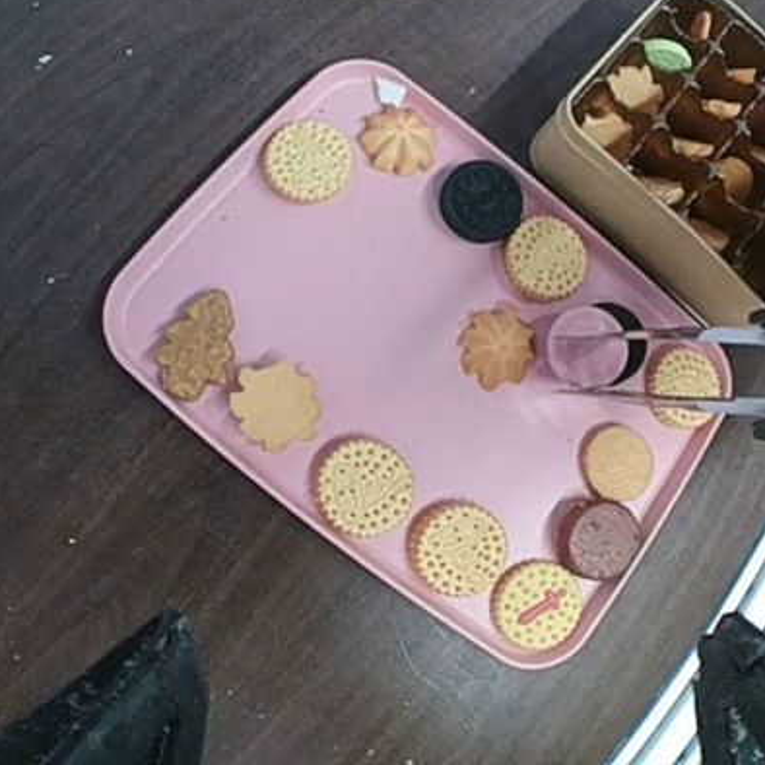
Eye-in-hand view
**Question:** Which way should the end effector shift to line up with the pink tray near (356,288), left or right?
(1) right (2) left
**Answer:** 2

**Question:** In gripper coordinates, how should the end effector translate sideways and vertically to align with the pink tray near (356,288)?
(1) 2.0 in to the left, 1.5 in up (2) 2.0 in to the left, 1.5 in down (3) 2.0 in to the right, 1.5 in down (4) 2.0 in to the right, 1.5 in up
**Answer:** 2

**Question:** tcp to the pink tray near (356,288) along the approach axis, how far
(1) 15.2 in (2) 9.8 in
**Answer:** 2

